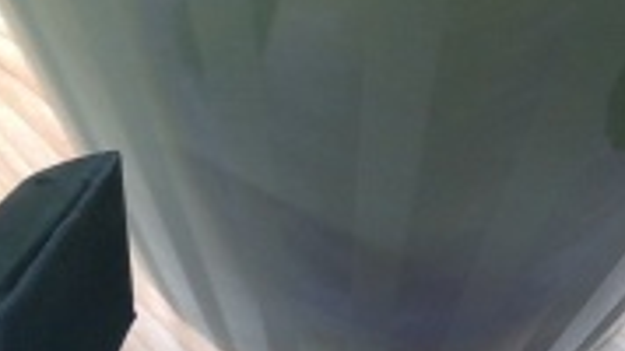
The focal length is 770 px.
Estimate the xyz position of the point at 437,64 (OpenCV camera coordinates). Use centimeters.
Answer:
(1.4, -1.2, 8.5)

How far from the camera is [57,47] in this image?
0.364ft

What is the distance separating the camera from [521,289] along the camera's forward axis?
0.426ft

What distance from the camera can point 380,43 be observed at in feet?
0.273

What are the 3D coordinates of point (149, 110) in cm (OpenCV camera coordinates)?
(-2.0, -0.8, 9.6)

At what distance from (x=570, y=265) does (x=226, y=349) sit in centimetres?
8.7

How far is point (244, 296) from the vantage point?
14.6cm

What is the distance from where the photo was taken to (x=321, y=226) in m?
0.116

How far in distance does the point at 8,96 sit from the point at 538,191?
18.3 cm

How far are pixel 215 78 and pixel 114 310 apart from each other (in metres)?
0.031

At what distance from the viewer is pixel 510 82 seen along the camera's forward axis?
86 mm

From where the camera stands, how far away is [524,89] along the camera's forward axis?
0.088 metres

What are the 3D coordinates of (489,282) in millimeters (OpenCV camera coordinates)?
(29, 17, 126)

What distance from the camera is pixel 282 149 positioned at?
0.336ft

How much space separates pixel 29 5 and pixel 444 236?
0.068 meters

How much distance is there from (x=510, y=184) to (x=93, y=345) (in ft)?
0.185

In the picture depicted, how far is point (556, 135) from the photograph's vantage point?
0.311ft

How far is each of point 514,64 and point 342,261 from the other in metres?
0.050
